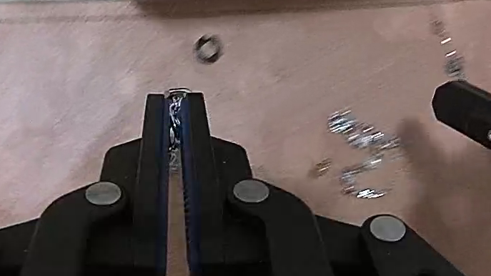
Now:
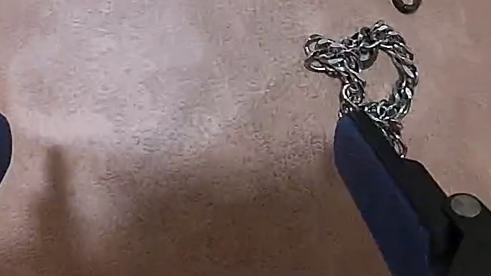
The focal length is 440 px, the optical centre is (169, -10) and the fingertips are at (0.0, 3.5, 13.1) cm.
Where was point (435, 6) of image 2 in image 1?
[241, 52]
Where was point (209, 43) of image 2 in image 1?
[50, 106]
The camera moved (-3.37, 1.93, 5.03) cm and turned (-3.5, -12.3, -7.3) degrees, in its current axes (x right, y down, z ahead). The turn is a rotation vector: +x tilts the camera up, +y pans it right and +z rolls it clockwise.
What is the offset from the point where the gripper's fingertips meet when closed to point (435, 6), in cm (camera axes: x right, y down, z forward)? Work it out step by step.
Same point in image 1: (241, 52)
Lens distortion: too large to triangulate
Depth by eye ≈ 16.1 cm
Right of the camera ≈ 11.2 cm
Down from the camera ≈ 0.7 cm
From the fingertips = (right, down, depth) - fingertips = (11.2, 0.7, 16.1) - (0.0, 3.5, 13.1) = (11.2, -2.8, 3.0) cm
If I closed now, would that point be between the fingertips? no
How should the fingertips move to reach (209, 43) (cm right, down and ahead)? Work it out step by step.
Same point in image 1: (50, 106)
Lens distortion: too large to triangulate
Depth by eye ≈ 15.9 cm
Right of the camera = (x - centre x) · depth / focal length = (209 - 169) · 15.9 / 440 = 1.4 cm
Down from the camera = (y - centre y) · depth / focal length = (43 - (-10)) · 15.9 / 440 = 1.9 cm
From the fingertips = (right, down, depth) - fingertips = (1.4, 1.9, 15.9) - (0.0, 3.5, 13.1) = (1.4, -1.6, 2.8) cm
If I closed now, would that point be between the fingertips? no
